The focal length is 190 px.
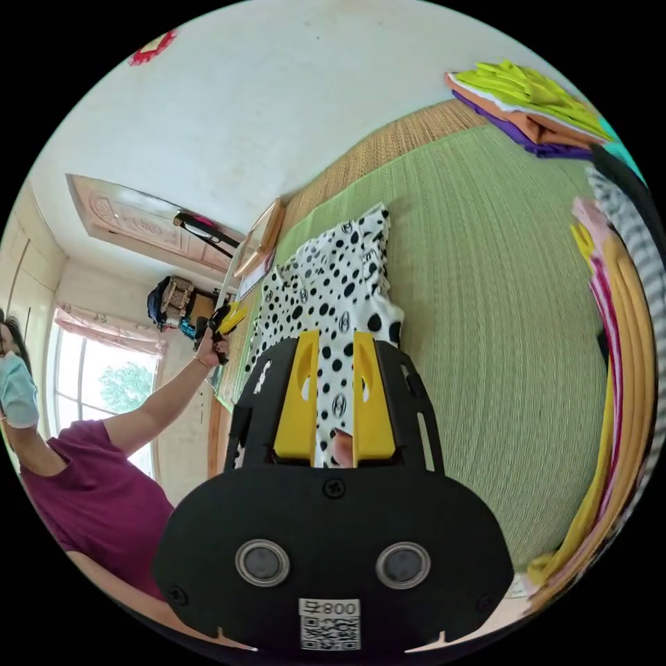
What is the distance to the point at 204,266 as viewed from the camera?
1623 mm

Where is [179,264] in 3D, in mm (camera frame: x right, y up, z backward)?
(-1526, 715, -1451)

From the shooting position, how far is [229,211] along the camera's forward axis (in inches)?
32.90

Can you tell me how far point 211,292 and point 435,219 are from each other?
245.9 cm

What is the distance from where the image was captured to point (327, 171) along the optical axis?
0.557 metres

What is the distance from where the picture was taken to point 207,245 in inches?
49.09

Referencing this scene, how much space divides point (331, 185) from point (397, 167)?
265mm

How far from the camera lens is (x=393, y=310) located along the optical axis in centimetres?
23.5

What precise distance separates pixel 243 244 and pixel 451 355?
1116 millimetres

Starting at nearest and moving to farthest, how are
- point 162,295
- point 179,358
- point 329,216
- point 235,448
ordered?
point 235,448, point 329,216, point 162,295, point 179,358

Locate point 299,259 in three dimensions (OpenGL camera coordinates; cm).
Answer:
(-9.6, 20.8, -48.3)

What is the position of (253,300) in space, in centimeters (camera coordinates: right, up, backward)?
(-32.5, 14.8, -72.2)

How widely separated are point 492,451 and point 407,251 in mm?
281

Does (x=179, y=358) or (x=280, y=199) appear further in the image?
(x=179, y=358)

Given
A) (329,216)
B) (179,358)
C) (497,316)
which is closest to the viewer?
(497,316)

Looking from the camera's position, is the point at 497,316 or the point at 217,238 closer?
the point at 497,316

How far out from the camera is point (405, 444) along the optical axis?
0.197 feet

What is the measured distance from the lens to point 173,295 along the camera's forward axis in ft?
5.225

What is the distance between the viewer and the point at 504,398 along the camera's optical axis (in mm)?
139

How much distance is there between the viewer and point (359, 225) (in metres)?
0.336

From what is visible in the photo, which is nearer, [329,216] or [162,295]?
[329,216]

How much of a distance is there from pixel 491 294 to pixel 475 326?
41 mm

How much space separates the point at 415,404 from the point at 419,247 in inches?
10.15
